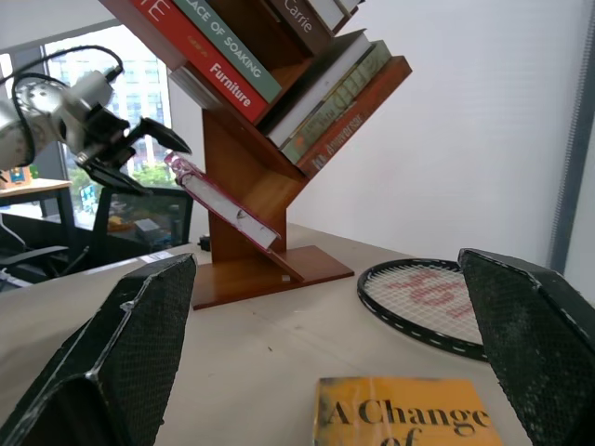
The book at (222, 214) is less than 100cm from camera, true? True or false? true
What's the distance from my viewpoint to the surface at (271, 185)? 0.674m
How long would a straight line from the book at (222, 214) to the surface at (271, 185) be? 0.195m
